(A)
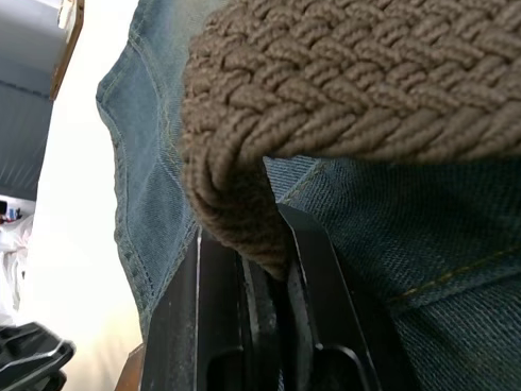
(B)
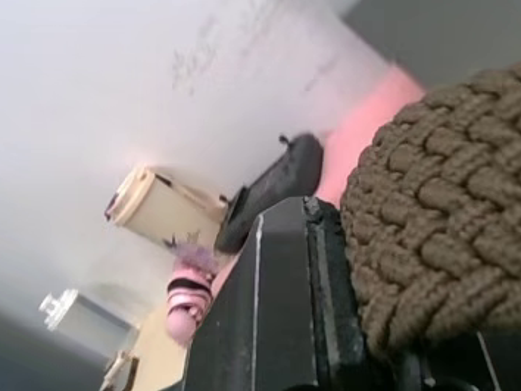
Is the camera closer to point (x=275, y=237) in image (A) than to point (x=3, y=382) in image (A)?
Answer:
yep
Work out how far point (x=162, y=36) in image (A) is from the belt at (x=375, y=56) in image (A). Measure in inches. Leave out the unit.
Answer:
9.8
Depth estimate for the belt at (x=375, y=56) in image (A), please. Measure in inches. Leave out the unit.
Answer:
2.1
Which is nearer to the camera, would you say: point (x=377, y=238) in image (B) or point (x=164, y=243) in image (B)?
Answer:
point (x=377, y=238) in image (B)
